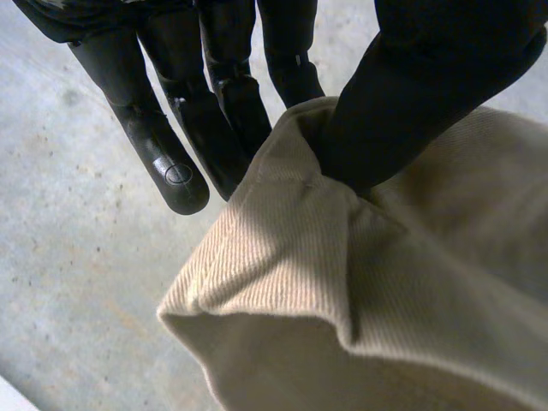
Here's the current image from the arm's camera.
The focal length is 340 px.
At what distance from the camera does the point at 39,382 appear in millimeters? 680
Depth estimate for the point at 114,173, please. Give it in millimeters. 767
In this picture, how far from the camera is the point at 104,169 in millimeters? 770
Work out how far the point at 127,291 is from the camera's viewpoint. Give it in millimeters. 709
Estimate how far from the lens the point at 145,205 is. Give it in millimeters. 746
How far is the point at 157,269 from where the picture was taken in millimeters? 715
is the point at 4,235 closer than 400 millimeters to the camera No.
